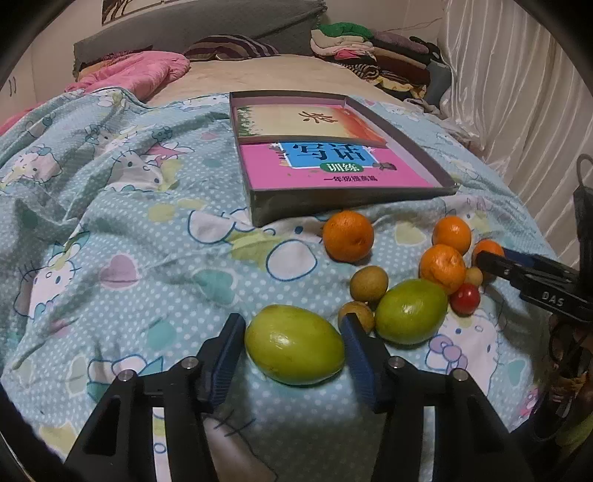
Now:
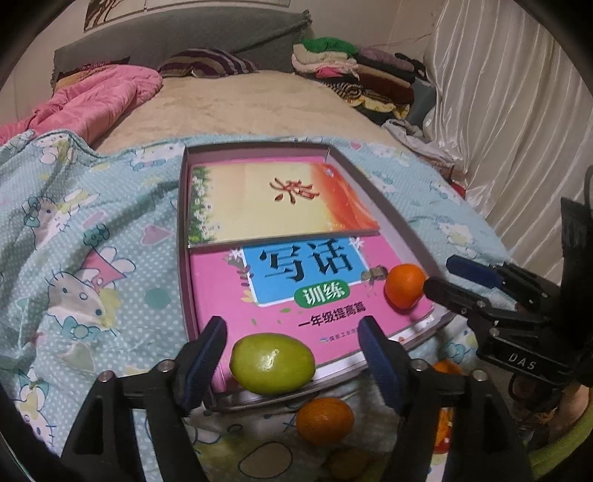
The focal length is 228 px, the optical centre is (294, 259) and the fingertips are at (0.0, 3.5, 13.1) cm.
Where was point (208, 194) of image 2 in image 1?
[251, 117]
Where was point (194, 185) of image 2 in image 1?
[239, 113]
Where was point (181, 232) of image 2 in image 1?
[234, 130]
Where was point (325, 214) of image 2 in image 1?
[342, 129]
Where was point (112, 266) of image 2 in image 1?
[174, 150]
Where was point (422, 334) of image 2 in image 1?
[426, 193]
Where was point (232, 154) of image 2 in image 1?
[268, 99]
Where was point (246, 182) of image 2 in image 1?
[280, 112]
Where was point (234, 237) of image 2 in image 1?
[274, 134]
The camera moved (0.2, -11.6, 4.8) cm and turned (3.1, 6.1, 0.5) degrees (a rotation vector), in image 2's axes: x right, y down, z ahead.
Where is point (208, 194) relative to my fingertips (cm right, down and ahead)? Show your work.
Same point in image 1: (251, 117)
Lens distortion: too large to triangulate
Estimated depth ≈ 22.8 cm
Right of the camera ≈ -9.3 cm
Down from the camera ≈ -7.0 cm
Offset = (right, down, depth) - fingertips = (-9.3, -7.0, 22.8) - (0.0, 3.5, 13.1) = (-9.3, -10.5, 9.7) cm
Would closing now pinch that exact spot? no
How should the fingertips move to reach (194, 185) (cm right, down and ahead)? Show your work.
Same point in image 1: (239, 113)
Lens distortion: too large to triangulate
Estimated depth ≈ 23.4 cm
Right of the camera ≈ -11.5 cm
Down from the camera ≈ -8.5 cm
Offset = (right, down, depth) - fingertips = (-11.5, -8.5, 23.4) - (0.0, 3.5, 13.1) = (-11.5, -12.0, 10.3) cm
Would closing now pinch that exact spot? no
